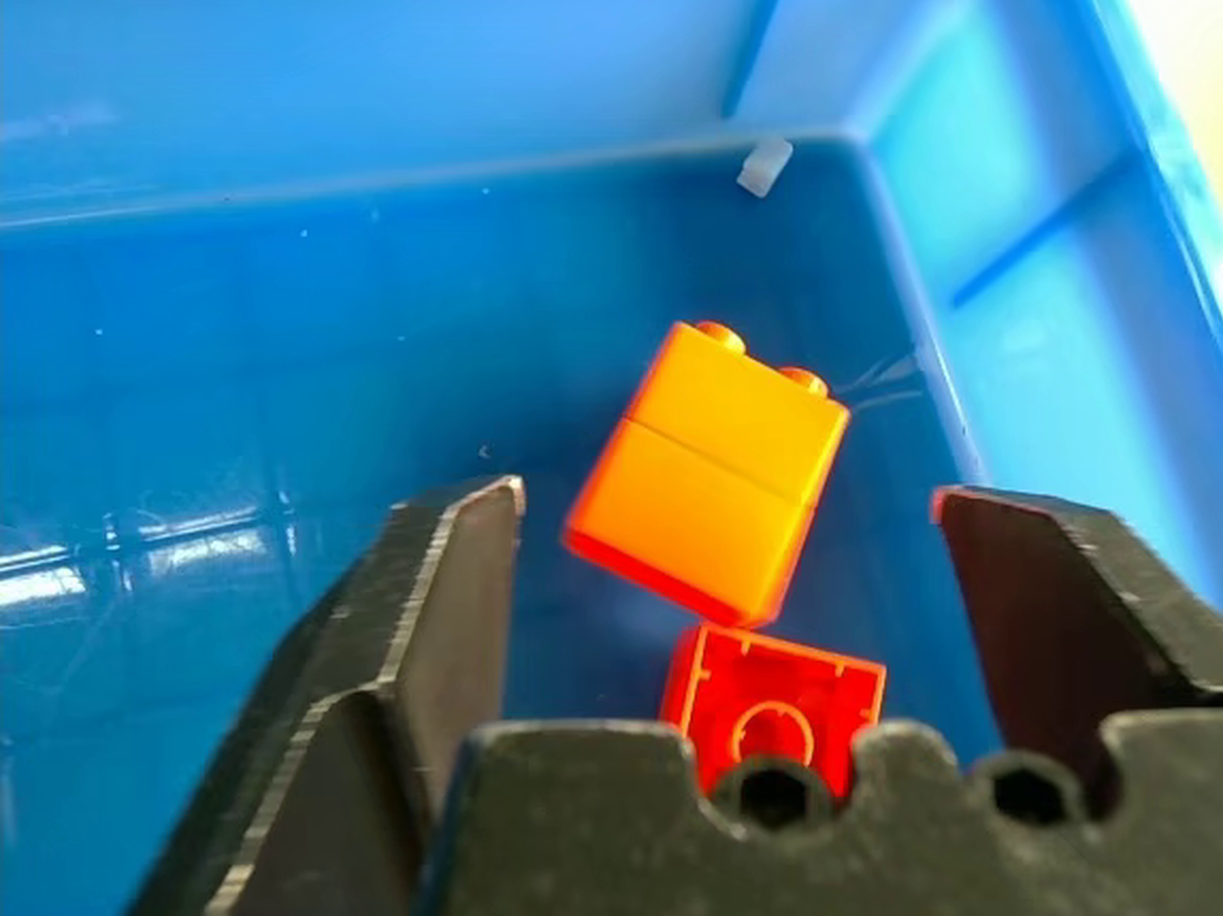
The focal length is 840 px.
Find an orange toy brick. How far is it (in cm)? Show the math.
Pixel: (704, 491)
Edges: (659, 593), (771, 370)
Size in the image = sqrt((771 - 659)**2 + (593 - 370)**2) = 250 px
Real size ~ 4.0 cm
Distance = focal length * real size / size in the image = 840 * 4.0 / 250 = 13.4 cm
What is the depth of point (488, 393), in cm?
16.5
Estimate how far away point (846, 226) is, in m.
0.187
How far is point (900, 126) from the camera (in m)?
0.176
